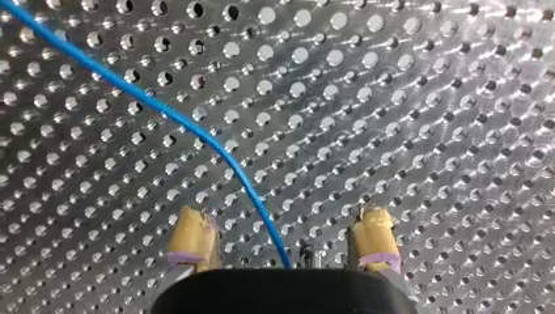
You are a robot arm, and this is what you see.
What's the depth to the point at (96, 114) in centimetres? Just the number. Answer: 25.0
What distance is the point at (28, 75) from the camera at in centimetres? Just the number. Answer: 24.6
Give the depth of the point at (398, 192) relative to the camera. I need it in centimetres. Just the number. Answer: 26.3
